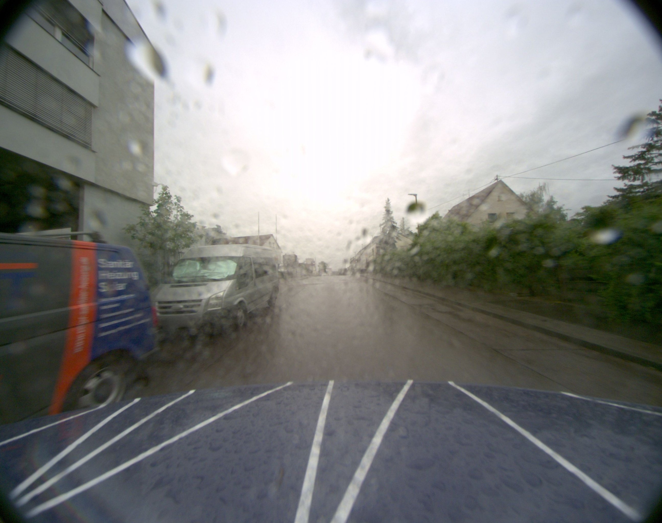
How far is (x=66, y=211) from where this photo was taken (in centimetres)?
1287

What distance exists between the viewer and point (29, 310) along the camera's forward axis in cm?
188

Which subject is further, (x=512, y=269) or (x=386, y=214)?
(x=386, y=214)

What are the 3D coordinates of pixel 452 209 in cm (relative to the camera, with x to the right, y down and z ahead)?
(1850, -839, 3581)

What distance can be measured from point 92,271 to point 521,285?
10.8 meters

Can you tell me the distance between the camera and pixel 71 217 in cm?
1369

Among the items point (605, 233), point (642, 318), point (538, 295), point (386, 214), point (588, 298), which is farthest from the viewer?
point (386, 214)

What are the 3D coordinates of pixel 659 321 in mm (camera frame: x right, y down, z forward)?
(6188, 1090, 4399)

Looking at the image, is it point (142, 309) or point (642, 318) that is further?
point (642, 318)

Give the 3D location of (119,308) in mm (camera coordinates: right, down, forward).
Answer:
(-2435, 505, 2662)

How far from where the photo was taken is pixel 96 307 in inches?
95.5

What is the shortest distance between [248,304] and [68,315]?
4.34 m

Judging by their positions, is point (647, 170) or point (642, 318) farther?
point (647, 170)

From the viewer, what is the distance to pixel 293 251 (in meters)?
44.7

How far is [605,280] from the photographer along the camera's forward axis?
199 inches

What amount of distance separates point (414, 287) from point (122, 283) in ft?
44.7

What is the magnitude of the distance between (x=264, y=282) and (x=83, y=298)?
5465mm

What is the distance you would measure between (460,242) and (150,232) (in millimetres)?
14707

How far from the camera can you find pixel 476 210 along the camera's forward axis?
1026 inches

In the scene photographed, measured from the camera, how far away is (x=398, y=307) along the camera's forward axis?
858cm

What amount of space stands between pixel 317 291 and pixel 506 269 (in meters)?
9.27

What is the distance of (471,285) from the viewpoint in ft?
34.7

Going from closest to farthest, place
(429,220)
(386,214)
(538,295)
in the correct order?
(538,295)
(429,220)
(386,214)
